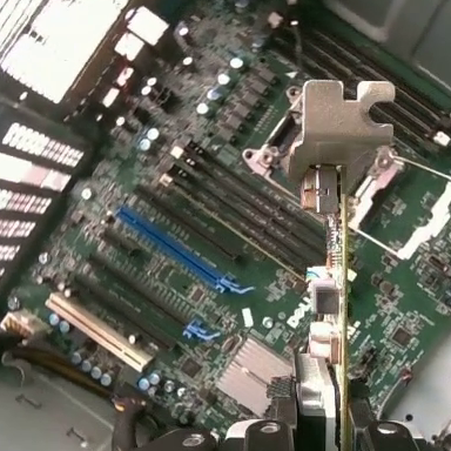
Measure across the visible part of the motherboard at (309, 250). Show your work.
True size ≈ 28.8 cm
Endpoints: (112, 134), (447, 332)
Size in the image = √((447 - 112)² + (332 - 134)²) = 389 px
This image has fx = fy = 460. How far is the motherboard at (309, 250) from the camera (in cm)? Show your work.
Depth = focal length × true size / size in the image = 460 × 28.8 / 389 = 34.1 cm
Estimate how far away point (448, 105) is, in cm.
33.2
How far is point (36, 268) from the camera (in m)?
0.345
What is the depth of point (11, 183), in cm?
27.9
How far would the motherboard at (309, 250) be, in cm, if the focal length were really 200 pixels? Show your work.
Depth = focal length × true size / size in the image = 200 × 28.8 / 389 = 14.8 cm
